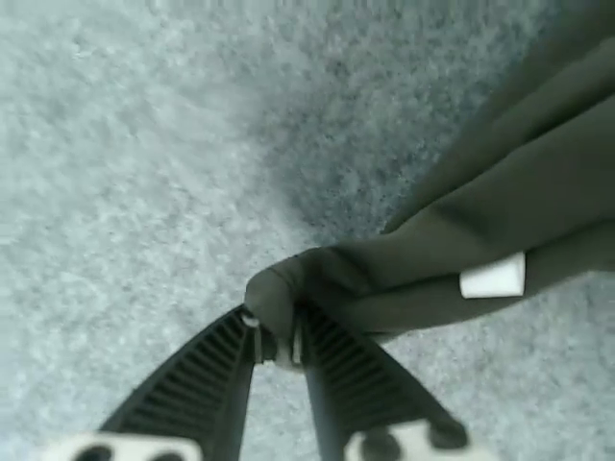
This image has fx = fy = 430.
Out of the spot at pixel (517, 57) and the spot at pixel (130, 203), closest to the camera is the spot at pixel (517, 57).
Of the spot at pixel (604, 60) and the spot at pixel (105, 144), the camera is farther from the spot at pixel (105, 144).
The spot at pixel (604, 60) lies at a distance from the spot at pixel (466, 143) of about 40 mm.
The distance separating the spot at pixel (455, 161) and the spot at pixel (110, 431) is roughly 114 mm.
